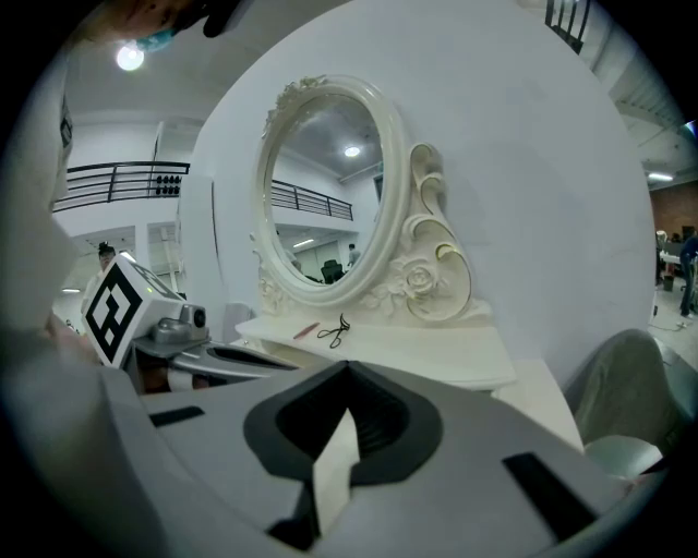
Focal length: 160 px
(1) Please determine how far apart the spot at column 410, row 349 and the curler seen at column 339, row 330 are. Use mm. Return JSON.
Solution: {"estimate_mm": 147}
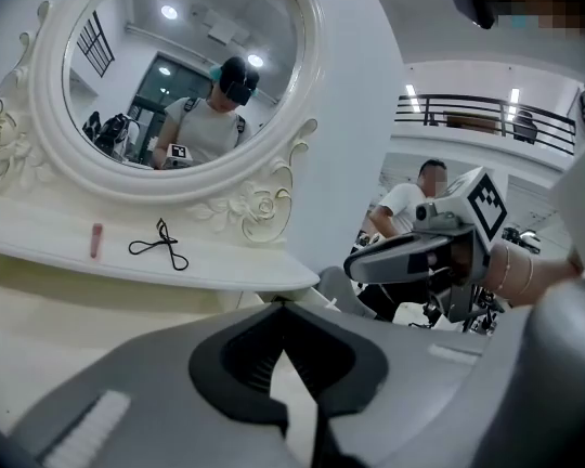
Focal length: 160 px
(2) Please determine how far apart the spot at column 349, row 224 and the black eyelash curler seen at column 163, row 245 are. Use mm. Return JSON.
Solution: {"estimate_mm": 640}
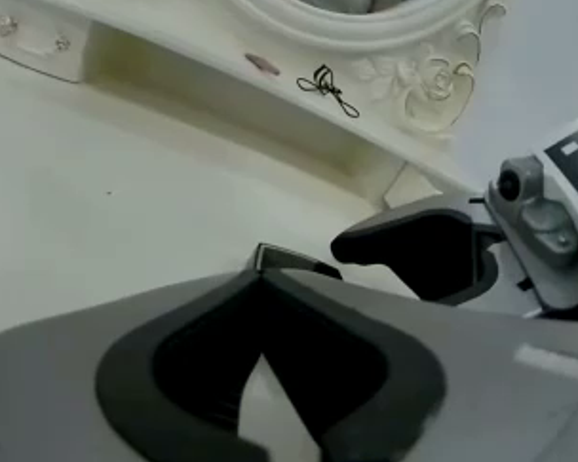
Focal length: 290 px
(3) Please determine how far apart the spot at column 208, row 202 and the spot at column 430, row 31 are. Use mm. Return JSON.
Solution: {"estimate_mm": 378}
